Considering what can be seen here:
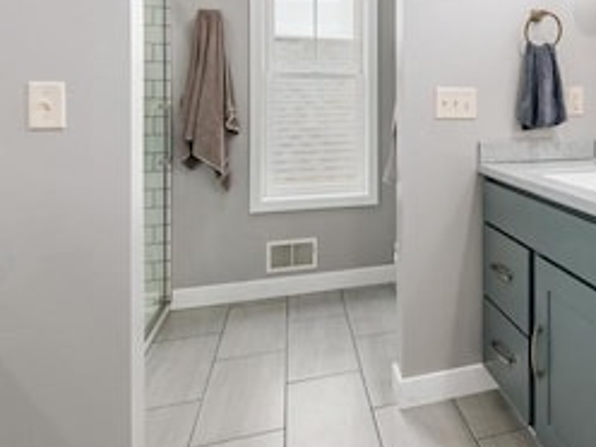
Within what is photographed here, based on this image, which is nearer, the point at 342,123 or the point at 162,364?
the point at 162,364

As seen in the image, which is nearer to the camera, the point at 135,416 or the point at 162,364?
the point at 135,416

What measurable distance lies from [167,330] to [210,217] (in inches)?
24.6

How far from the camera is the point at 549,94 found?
1.96 metres

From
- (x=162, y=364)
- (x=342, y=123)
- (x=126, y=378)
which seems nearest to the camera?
(x=126, y=378)

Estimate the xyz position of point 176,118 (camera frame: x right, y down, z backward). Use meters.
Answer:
(-0.62, -0.63, -3.42)

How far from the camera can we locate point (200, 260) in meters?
3.58

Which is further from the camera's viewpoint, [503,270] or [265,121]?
[265,121]

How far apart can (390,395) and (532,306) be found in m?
0.85

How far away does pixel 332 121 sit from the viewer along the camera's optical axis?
11.6 ft

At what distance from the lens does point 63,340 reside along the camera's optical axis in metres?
1.84

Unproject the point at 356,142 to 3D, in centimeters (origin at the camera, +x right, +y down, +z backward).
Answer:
(41, -52, -354)

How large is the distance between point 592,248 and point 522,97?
0.96 metres

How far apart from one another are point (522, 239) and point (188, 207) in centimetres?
223

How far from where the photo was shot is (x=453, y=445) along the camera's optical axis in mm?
1976

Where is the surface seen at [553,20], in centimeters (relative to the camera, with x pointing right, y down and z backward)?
(106, -84, -198)

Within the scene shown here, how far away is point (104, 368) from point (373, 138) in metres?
2.09

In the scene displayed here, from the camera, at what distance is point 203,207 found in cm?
354

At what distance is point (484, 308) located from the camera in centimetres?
218

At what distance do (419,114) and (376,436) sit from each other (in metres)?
1.17

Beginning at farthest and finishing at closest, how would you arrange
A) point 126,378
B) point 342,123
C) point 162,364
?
point 342,123 → point 162,364 → point 126,378

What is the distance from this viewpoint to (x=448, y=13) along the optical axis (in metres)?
1.96

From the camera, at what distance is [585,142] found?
2107 millimetres
